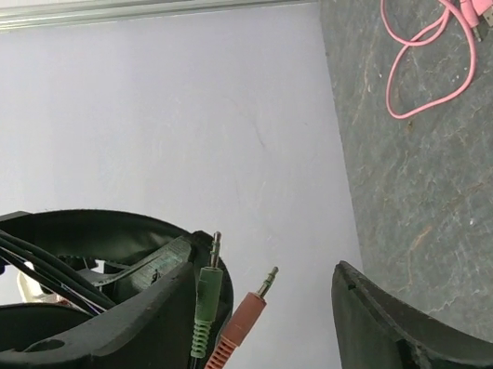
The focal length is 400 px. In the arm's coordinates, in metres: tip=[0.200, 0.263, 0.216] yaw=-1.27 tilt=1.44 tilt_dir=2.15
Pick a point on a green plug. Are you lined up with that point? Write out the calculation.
Green plug: at (210, 274)
Spot straight below the gripper: (263, 269)
Offset right in the image ≈ -0.002 m
Offset up in the image ≈ -0.006 m
Image right, in the arm's axes = (cos(yaw), sin(yaw)) = (cos(-1.27), sin(-1.27)) = (0.296, -0.955)
Image up, in the arm's axes = (-sin(yaw), cos(yaw)) = (0.955, 0.296)
Move = offset right × image right + offset up × image up = -0.002 × (0.296, -0.955) + (-0.006) × (0.955, 0.296) = (-0.006, 0.000) m
New position = tip + move = (0.200, 0.263) + (-0.006, 0.000) = (0.194, 0.263) m
Distance to move = √((-0.006)² + 0.000²) = 0.006 m
Lined up (within 0.02 m)? 0.006 < 0.02, so yes
